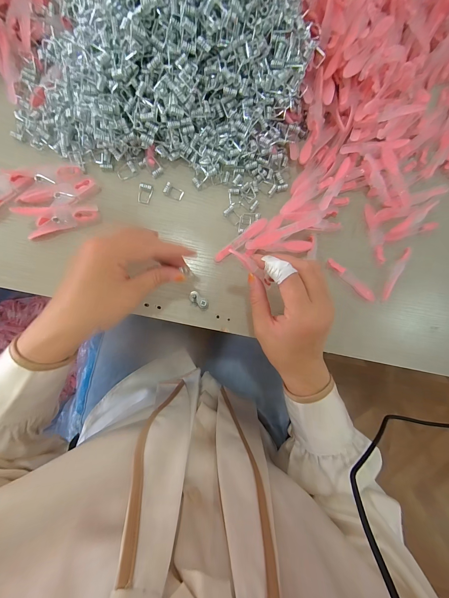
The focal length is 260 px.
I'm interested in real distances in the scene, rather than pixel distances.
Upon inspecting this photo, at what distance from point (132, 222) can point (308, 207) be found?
0.701ft

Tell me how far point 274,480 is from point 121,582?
6.15 inches

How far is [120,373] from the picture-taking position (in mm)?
447

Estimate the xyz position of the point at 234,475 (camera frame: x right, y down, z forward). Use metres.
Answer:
(0.009, 0.164, 0.237)

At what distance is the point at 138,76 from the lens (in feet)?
0.868

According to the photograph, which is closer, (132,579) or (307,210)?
(132,579)

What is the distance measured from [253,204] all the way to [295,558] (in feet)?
1.096

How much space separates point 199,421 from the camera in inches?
11.49

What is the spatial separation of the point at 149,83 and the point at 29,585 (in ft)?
1.345

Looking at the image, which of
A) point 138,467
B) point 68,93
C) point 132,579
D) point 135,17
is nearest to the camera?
point 132,579

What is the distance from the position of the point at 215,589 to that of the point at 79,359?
24.50 inches

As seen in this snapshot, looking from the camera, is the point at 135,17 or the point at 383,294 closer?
the point at 135,17

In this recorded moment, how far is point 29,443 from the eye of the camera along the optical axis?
269mm

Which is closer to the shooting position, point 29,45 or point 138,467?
point 138,467

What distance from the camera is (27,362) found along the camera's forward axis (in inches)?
8.58

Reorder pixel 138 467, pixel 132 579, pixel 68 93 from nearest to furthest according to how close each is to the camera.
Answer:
pixel 132 579
pixel 138 467
pixel 68 93

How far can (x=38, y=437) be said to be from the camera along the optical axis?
0.931ft

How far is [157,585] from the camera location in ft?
0.474

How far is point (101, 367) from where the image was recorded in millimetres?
463

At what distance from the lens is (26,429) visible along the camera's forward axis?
26.0 cm

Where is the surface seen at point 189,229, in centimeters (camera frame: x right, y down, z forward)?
(-4.2, -8.5, 31.1)

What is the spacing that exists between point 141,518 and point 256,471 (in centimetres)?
11.9

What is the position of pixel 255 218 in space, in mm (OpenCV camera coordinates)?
(38, -99, 313)
